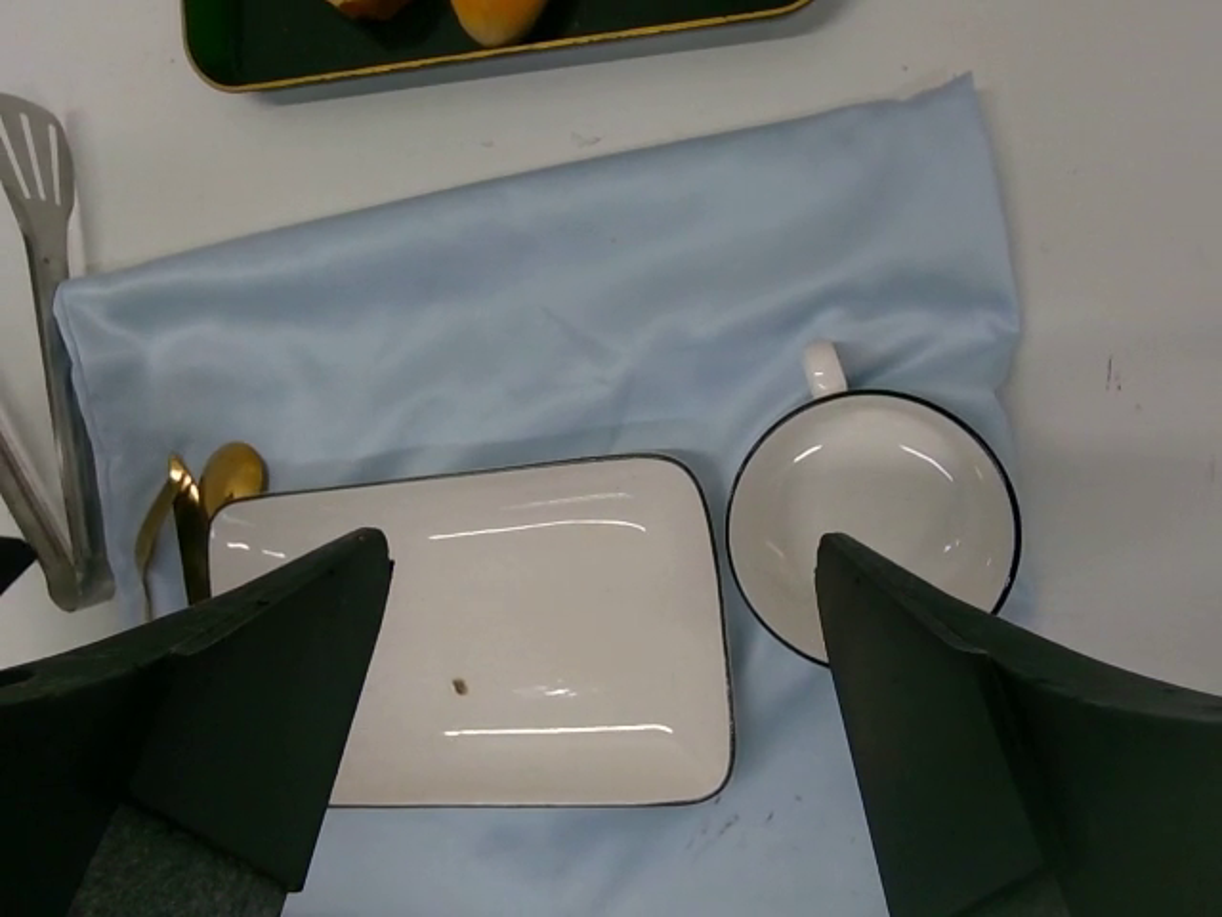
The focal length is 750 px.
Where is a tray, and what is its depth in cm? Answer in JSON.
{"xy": [249, 46], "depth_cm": 37.4}
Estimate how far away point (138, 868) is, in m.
0.078
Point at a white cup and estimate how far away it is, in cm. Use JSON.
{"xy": [884, 469], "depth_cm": 30.8}
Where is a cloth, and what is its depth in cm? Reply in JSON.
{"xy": [617, 304], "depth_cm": 33.9}
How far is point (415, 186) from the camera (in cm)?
36.4
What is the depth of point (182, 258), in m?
0.381
